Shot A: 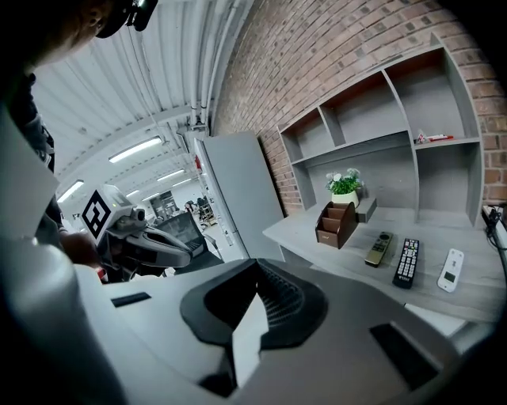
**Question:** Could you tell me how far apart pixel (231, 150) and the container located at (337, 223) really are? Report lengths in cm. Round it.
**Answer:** 93 cm

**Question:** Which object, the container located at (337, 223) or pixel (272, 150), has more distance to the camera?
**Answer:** Pixel (272, 150)

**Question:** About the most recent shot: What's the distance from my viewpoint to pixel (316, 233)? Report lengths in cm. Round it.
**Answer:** 44 cm

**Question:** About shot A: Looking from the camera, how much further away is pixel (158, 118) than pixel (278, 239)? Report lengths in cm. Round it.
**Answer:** 95 cm

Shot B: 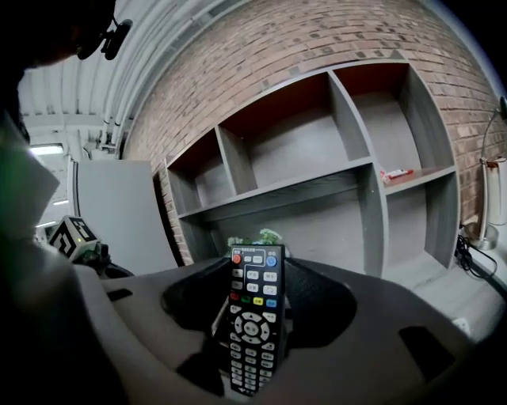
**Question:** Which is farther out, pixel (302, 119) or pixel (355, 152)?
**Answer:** Pixel (302, 119)

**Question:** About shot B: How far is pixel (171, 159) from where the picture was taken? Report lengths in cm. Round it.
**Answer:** 45 cm

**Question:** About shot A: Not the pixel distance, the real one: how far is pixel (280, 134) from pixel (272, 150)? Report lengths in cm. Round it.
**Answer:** 36 cm

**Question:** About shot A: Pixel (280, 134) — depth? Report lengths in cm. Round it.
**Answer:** 70 cm

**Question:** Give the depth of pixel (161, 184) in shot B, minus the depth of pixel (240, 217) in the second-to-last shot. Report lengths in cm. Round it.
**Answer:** -28 cm

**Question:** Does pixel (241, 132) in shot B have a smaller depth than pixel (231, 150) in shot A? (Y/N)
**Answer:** Y

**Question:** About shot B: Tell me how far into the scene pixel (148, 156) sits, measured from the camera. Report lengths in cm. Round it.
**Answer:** 82 cm

